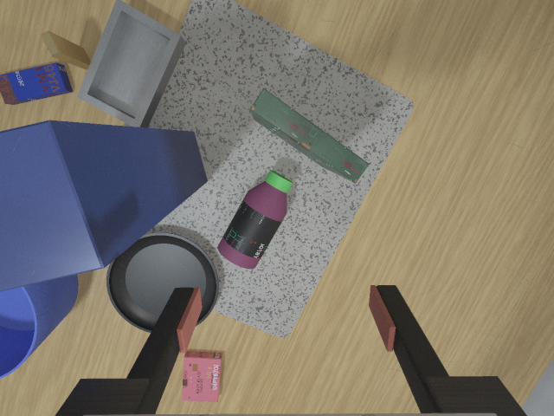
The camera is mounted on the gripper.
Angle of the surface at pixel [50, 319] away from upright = 4 deg
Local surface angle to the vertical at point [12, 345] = 4 deg
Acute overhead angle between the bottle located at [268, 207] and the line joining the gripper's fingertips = 60 deg
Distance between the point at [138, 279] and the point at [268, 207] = 0.198 m
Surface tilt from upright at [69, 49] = 0 deg
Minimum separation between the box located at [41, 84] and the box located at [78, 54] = 0.020 m
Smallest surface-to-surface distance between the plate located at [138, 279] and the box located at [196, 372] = 0.038 m
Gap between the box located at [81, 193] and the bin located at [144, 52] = 0.013 m
